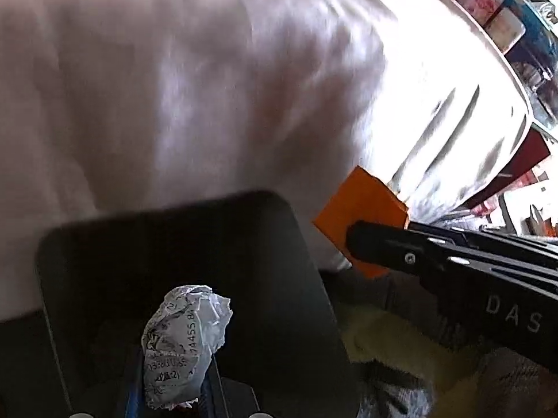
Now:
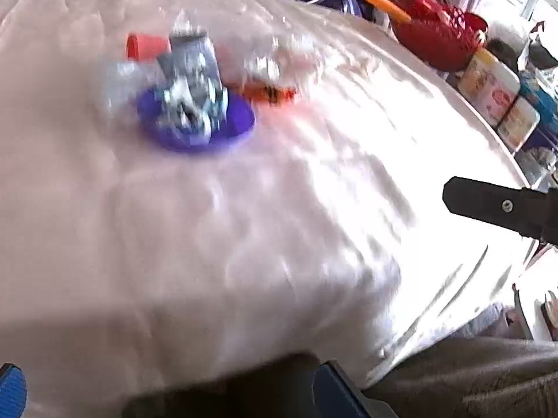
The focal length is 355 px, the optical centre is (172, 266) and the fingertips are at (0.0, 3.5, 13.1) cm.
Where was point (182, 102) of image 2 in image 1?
out of view
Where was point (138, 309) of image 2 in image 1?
[39, 0]
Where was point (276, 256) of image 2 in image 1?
out of view
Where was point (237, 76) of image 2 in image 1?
out of view
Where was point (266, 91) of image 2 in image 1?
out of view
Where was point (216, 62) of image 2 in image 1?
out of view
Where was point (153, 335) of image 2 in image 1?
[60, 62]
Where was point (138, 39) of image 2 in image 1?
out of view
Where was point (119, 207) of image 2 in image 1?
out of view
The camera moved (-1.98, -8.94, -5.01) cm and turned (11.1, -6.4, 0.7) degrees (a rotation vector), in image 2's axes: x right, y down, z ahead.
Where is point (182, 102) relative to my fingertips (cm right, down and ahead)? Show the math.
In image 1: out of view, so can't triangulate
Depth ≈ 19.1 cm
Right of the camera ≈ 0.6 cm
Down from the camera ≈ -9.6 cm
Offset = (right, down, depth) − fingertips = (0.6, -9.6, 19.1) − (0.0, 3.5, 13.1) = (0.6, -13.1, 6.0) cm
Would closing now pinch that exact spot? no
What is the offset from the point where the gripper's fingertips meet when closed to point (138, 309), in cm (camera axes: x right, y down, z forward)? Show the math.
In image 1: (39, 0)
Lens distortion: too large to triangulate
Depth ≈ 15.7 cm
Right of the camera = (x − centre x) × depth / focal length = (138 − 172) × 15.7 / 355 = -1.5 cm
Down from the camera = (y − centre y) × depth / focal length = (309 − 266) × 15.7 / 355 = 1.9 cm
Offset = (right, down, depth) − fingertips = (-1.5, 1.9, 15.7) − (0.0, 3.5, 13.1) = (-1.5, -1.6, 2.6) cm
Would closing now pinch that exact spot? no
